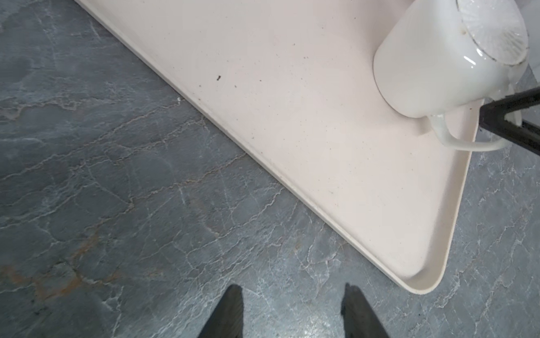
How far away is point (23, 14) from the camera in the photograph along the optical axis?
0.150 metres

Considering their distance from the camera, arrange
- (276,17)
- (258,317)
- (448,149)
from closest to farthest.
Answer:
(258,317)
(276,17)
(448,149)

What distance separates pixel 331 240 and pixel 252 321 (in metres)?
0.070

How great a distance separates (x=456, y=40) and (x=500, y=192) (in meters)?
0.219

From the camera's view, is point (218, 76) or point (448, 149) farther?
point (448, 149)

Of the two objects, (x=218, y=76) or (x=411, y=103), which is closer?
(x=218, y=76)

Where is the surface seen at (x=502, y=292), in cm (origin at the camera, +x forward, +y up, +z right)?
(26.2, -11.3, 22.9)

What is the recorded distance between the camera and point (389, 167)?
0.229 m

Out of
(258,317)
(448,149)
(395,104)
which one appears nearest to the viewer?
(258,317)

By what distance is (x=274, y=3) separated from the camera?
213 mm

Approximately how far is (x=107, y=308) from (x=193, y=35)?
152mm

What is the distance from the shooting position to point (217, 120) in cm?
17.2

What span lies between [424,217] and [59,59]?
27.9 centimetres

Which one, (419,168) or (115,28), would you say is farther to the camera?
(419,168)

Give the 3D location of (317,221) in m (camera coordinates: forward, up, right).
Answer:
(0.197, -0.034, 0.035)

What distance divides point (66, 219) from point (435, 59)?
0.235 m

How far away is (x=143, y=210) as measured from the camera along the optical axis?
15.7cm

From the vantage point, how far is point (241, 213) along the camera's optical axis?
177mm

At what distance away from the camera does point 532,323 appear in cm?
27.2

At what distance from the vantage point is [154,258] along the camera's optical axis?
0.510 ft

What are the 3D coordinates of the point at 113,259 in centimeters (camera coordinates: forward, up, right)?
(14.9, -4.1, -7.7)

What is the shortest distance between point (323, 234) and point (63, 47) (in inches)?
7.43

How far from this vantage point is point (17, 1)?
0.491ft
